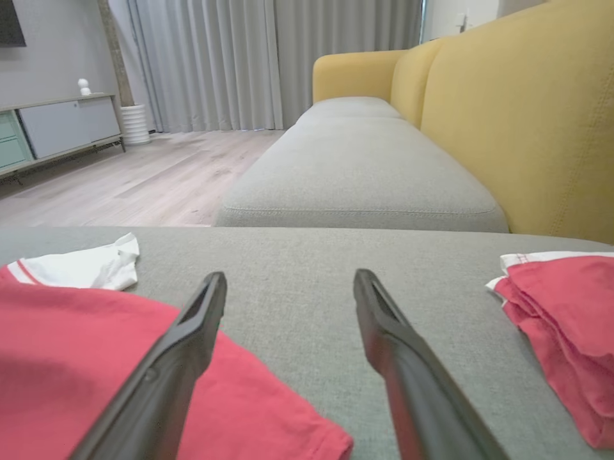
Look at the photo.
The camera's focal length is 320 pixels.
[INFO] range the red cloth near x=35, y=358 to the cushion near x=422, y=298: 0.3 metres
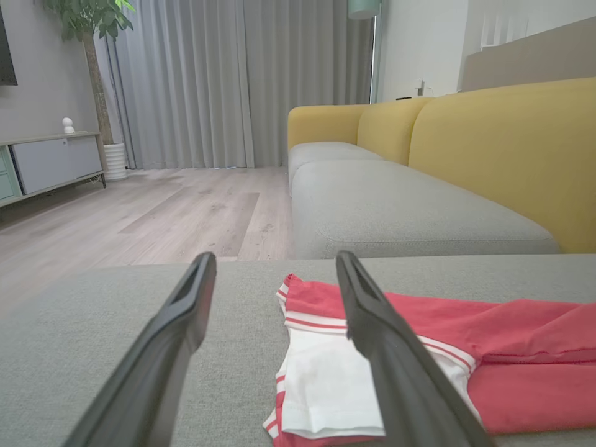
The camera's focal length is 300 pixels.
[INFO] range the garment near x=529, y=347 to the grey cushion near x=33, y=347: 0.5 metres
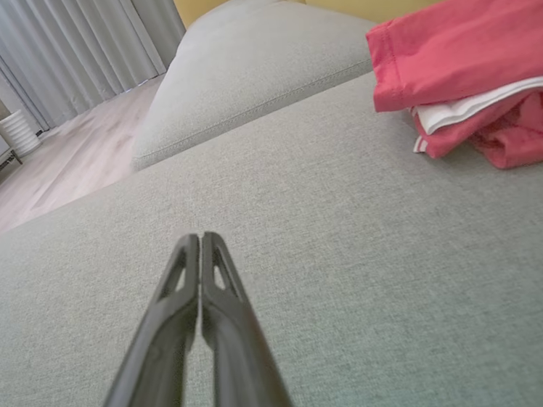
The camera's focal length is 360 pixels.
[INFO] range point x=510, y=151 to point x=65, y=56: 4.0 metres
